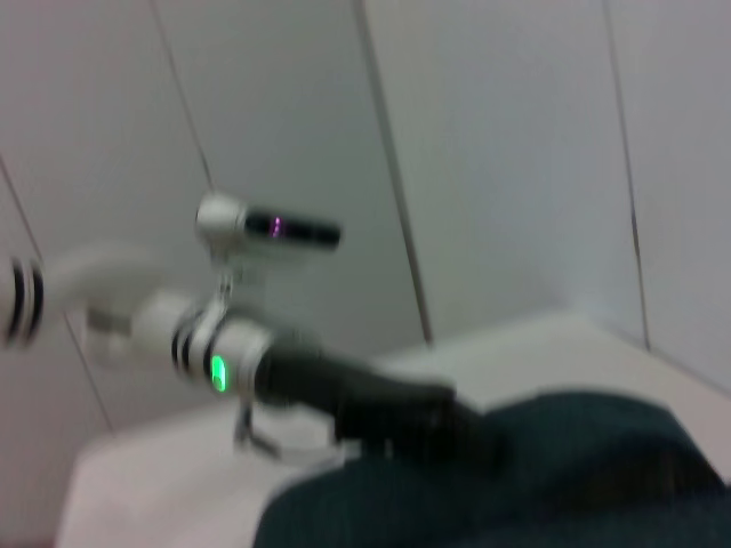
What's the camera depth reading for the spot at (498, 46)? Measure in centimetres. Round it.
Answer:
80 centimeters
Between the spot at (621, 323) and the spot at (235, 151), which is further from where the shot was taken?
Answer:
the spot at (235, 151)
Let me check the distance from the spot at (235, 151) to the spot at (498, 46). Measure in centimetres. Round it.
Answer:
68 centimeters
